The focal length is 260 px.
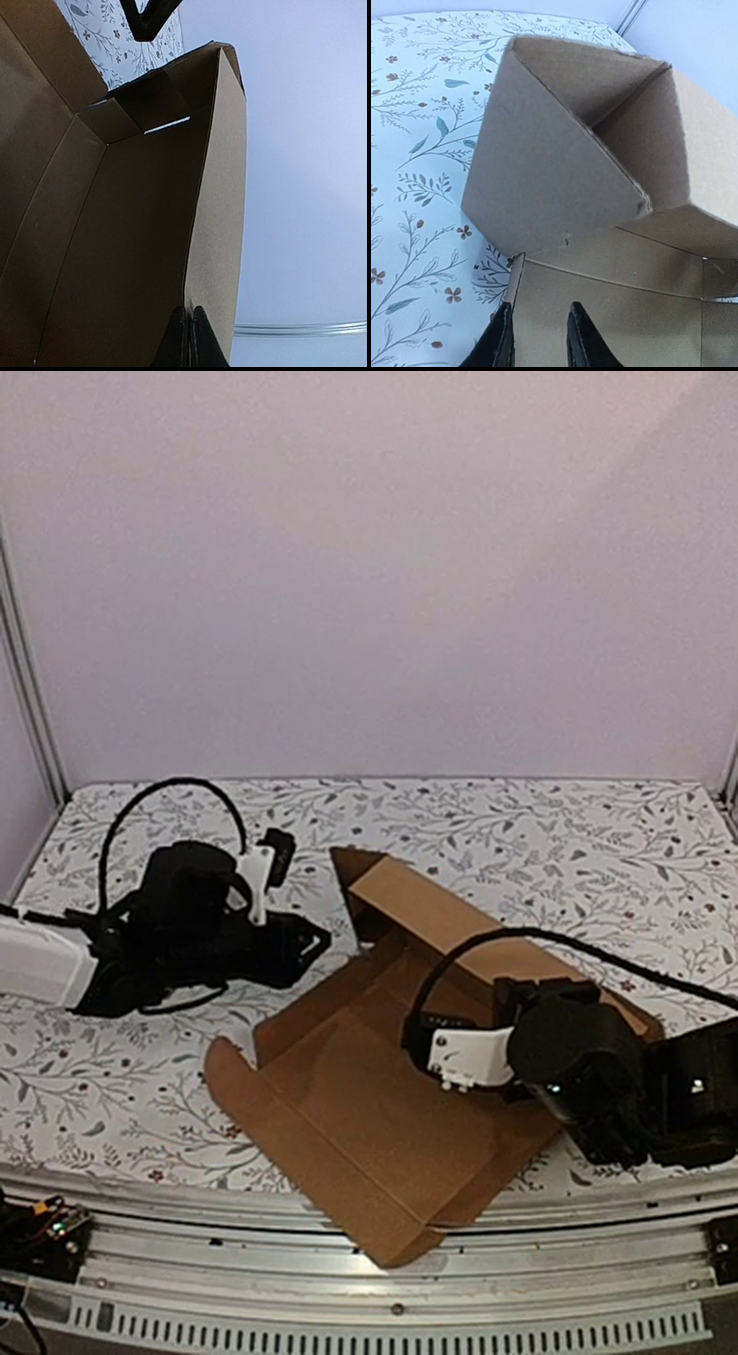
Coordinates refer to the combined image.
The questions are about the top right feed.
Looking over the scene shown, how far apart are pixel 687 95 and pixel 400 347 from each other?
0.227 m

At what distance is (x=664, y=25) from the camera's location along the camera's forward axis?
595 millimetres

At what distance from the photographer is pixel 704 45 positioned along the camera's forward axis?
0.537 meters

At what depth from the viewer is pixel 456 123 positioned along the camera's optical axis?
0.262m

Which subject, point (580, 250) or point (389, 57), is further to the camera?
point (389, 57)

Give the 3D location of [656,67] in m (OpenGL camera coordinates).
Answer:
(0.038, 0.042, -0.085)

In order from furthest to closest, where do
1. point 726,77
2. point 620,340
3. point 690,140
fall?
point 726,77, point 620,340, point 690,140

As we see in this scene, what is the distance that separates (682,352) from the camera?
0.231 meters

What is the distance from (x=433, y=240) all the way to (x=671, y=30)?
745 mm

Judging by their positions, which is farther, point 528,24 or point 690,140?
point 528,24

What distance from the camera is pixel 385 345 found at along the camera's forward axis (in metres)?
0.136

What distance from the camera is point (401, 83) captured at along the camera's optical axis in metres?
0.257

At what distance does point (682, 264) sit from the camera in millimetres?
291

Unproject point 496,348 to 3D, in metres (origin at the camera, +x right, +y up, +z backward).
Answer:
(-0.016, -0.047, -0.062)

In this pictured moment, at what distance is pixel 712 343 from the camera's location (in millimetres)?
240

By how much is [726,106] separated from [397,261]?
0.724 m

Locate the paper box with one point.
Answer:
(558,176)

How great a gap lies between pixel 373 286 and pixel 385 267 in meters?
0.018
